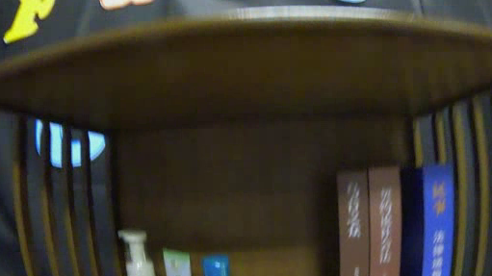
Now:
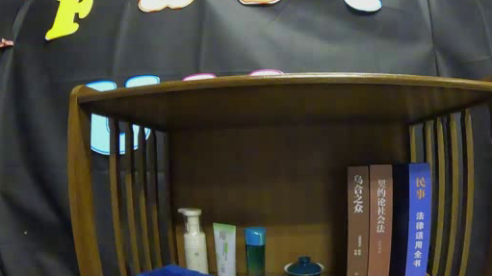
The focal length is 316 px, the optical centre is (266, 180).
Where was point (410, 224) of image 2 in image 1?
[425, 249]
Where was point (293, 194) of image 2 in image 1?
[266, 211]
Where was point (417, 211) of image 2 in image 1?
[435, 230]
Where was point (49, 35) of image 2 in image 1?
[8, 37]
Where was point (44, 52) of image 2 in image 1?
[4, 55]
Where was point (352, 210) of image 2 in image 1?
[346, 233]
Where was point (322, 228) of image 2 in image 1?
[304, 263]
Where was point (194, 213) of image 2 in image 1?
[137, 239]
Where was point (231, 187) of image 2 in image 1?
[189, 206]
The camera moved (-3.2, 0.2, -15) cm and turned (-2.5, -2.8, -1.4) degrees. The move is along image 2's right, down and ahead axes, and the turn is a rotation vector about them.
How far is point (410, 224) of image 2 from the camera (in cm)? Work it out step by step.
Same point in image 1: (425, 249)
Lens distortion: too large to triangulate
Depth ≈ 47.5 cm
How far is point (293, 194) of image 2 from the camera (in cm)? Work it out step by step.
Same point in image 1: (266, 211)
Lens distortion: too large to triangulate
Depth ≈ 66.5 cm
